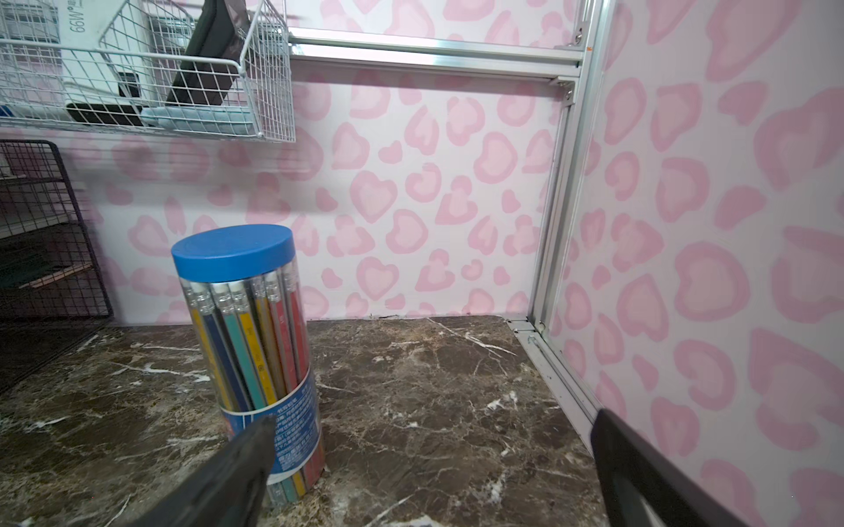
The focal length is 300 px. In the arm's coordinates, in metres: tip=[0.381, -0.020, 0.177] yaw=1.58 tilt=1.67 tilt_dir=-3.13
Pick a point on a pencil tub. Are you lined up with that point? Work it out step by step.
Pencil tub: at (245, 346)
Where the gripper would land if lowered vertically: below the image
Error right in the image ≈ -0.112 m
Error up in the image ≈ 0.083 m
Image right, in the arm's axes = (cos(yaw), sin(yaw)) = (cos(1.58), sin(1.58)) = (-0.009, 1.000)
Image up, in the arm's axes = (-sin(yaw), cos(yaw)) = (-1.000, -0.009)
Move = error right × image right + error up × image up = -0.112 × (-0.009, 1.000) + 0.083 × (-1.000, -0.009) = (-0.082, -0.113) m
New position = tip + move = (0.381, -0.020) + (-0.082, -0.113) = (0.299, -0.133) m
Length of the move = √((-0.082)² + (-0.113)²) = 0.140 m
Lined up (within 0.02 m)? 0.140 ≥ 0.02, so no
